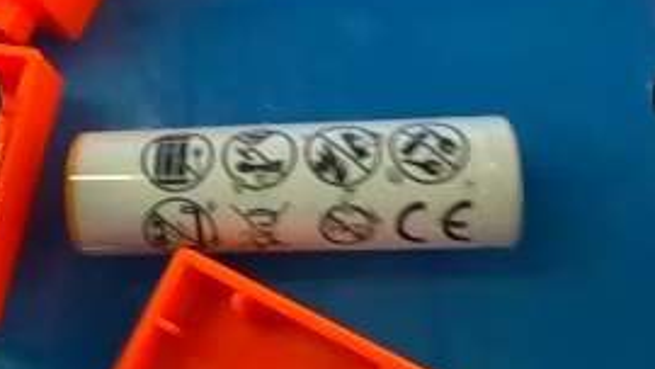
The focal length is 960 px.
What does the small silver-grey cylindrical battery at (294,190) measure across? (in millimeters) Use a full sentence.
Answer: Measured across, the small silver-grey cylindrical battery at (294,190) comes to 15 millimeters.
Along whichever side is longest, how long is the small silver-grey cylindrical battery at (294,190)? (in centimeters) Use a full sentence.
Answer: A ruler laid along the small silver-grey cylindrical battery at (294,190) would read about 5.2 centimeters.
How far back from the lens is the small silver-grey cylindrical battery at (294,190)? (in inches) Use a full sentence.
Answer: The small silver-grey cylindrical battery at (294,190) sits 4.3 inches from the camera.
